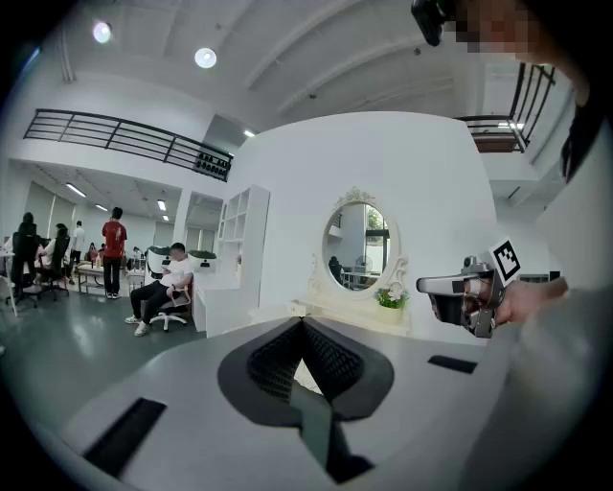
The distance between the lens and the spot at [311, 269] is 112.5 cm.
The distance from the camera to the spot at [247, 140] is 290.8 cm.
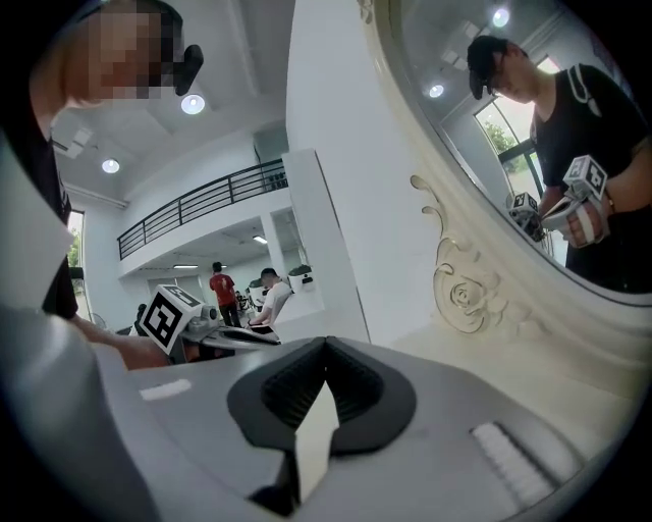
The distance between the lens and the spot at [214, 207] is 310.3 cm.
The distance from the camera to the spot at [284, 210] is 332.9 cm.
